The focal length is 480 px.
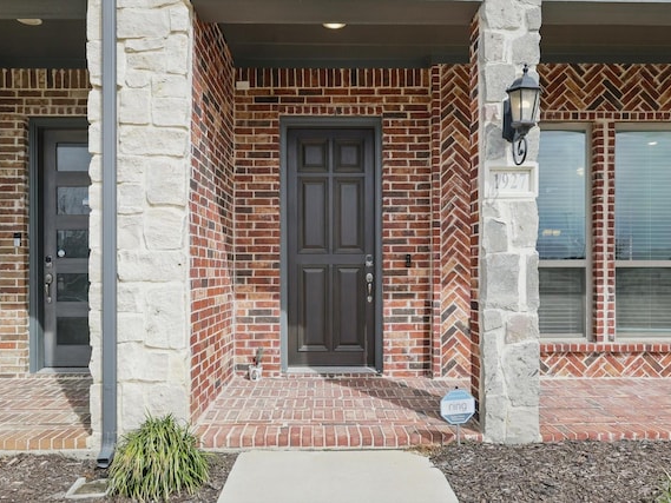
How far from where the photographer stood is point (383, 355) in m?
4.37

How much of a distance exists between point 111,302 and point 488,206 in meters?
2.33

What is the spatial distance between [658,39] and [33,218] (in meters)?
5.69

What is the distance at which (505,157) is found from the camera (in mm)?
2992

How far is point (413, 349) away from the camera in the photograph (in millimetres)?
4377

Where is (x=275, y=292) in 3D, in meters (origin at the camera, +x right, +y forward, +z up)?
(-0.55, 4.37, -0.37)

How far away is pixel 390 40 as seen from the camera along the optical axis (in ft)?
13.2

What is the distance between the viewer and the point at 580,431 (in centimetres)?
300

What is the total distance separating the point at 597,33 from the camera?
399 cm

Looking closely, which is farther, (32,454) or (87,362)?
(87,362)

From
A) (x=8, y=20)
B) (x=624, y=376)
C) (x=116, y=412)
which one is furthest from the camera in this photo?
(x=624, y=376)

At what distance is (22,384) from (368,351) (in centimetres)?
301

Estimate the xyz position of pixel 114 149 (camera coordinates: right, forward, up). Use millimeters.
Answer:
(-1302, 2829, 605)

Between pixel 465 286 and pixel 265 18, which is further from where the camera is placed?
pixel 465 286

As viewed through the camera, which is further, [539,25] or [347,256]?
[347,256]

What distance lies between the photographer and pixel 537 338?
298 centimetres

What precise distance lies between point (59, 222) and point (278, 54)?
8.32 ft

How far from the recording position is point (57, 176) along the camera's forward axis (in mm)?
4466

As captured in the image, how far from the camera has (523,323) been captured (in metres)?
2.97

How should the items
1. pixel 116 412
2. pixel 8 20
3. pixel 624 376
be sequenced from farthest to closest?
pixel 624 376
pixel 8 20
pixel 116 412

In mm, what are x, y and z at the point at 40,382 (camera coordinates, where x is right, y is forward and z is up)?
(-2554, 4146, -1134)

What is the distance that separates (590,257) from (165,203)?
147 inches

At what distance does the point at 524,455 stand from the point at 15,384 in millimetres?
4041
